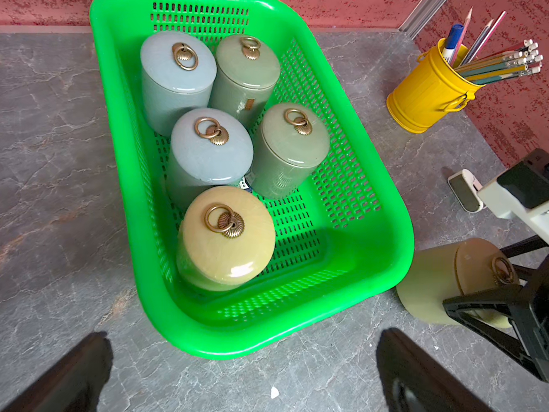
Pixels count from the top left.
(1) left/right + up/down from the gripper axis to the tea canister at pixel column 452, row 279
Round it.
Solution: It's 21 centimeters to the right and 11 centimeters down in the gripper's frame.
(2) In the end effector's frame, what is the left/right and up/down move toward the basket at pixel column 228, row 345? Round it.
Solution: The sideways and vertical offset from the gripper's axis to the basket at pixel column 228, row 345 is 1 centimeter to the left and 9 centimeters down.
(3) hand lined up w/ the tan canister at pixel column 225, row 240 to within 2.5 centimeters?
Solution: No.
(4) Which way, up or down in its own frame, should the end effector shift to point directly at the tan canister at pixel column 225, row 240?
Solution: For pointing at the tan canister at pixel column 225, row 240, the required vertical shift in the gripper frame is down.
